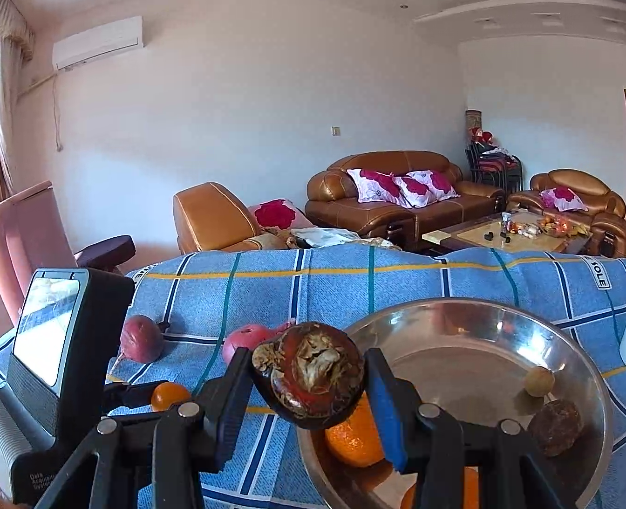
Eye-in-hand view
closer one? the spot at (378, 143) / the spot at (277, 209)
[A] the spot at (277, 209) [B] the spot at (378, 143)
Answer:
A
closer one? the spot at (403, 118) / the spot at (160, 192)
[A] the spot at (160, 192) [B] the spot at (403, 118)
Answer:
A
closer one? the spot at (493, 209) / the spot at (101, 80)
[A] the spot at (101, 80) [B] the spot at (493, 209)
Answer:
A
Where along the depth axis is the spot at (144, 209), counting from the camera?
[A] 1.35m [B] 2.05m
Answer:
B
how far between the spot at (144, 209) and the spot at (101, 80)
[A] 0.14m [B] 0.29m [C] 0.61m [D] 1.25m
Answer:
D
